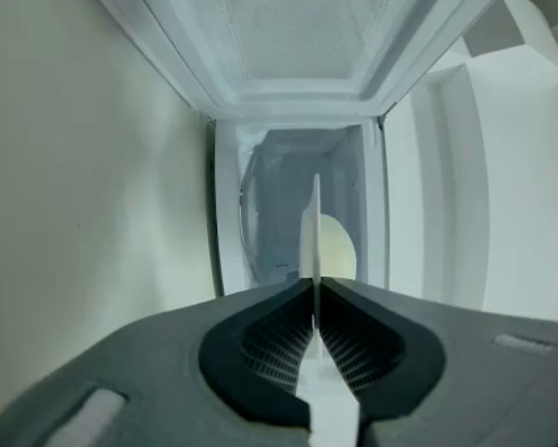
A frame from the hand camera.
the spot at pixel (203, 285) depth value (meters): 0.265
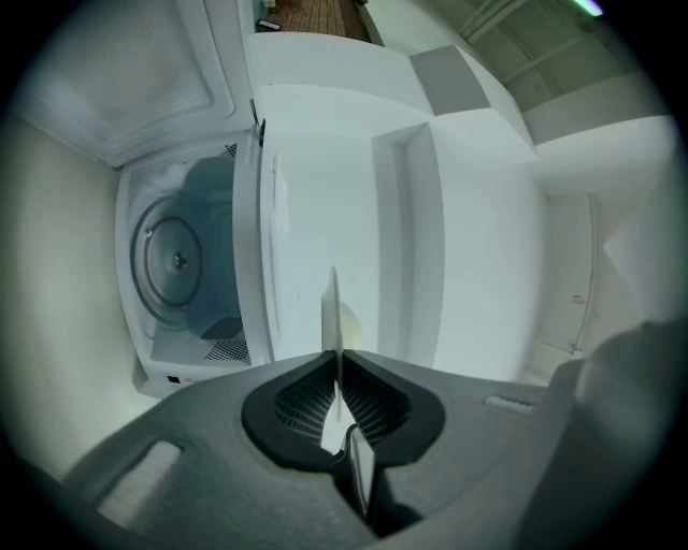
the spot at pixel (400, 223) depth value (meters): 0.587
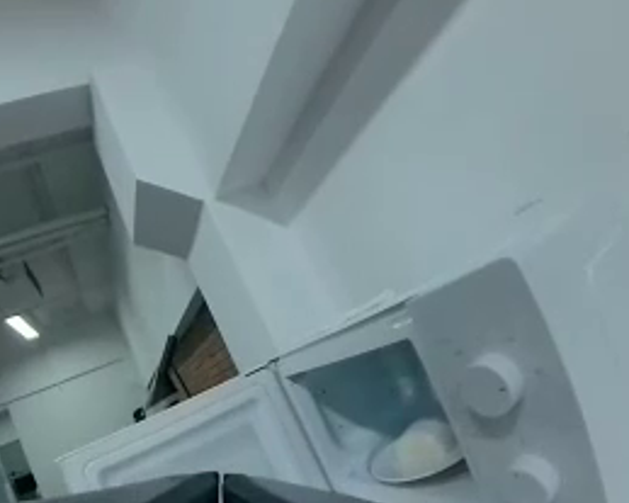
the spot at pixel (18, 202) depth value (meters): 2.588
